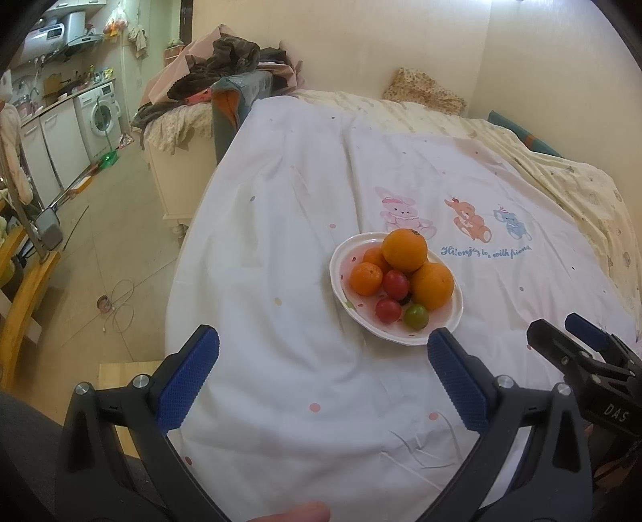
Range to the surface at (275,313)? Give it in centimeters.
27 centimeters.
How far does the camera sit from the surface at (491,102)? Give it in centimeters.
125 centimeters.
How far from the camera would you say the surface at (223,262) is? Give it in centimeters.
31 centimeters.
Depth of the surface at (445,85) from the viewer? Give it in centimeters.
135 centimeters.
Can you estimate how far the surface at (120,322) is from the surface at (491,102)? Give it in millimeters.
2548 millimeters.
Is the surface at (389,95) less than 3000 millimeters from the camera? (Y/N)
Y.
